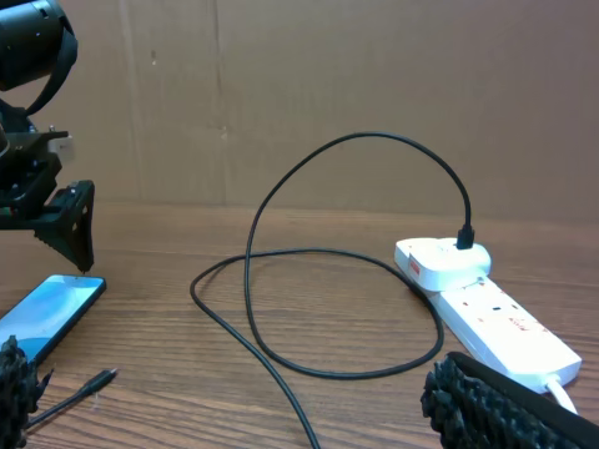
Input: How far are the gripper fingertips from the phone?
Output: 36.7 cm.
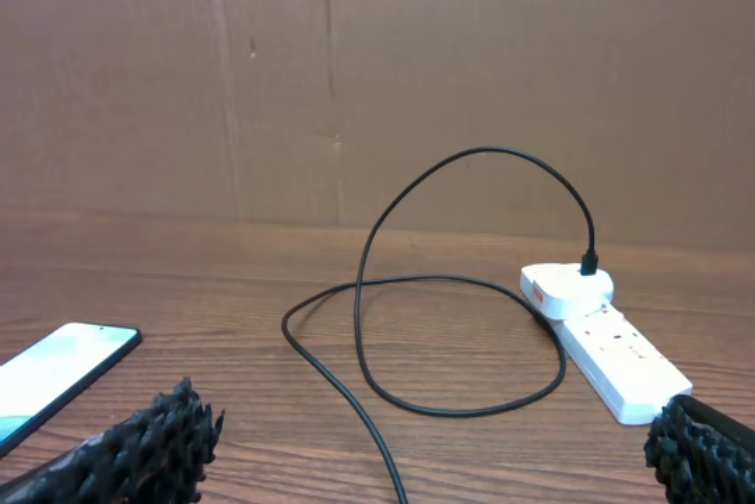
Input: How far are the gripper fingertips from the phone?
Output: 40.2 cm.
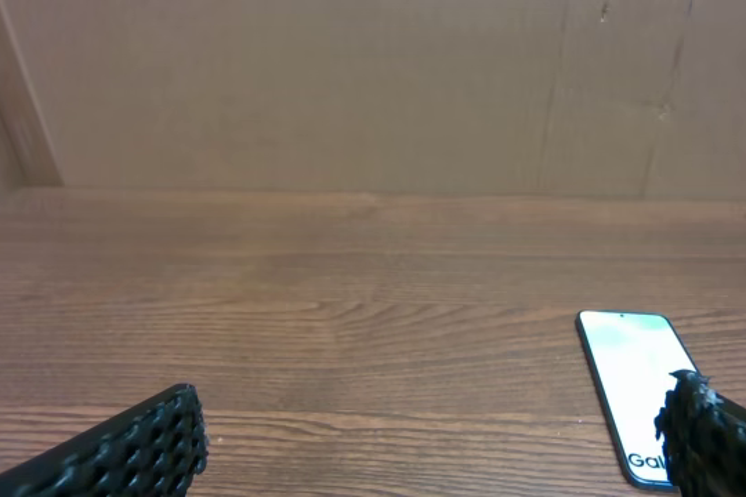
Input: How far are the gripper fingertips from the phone?
Output: 30.0 cm.
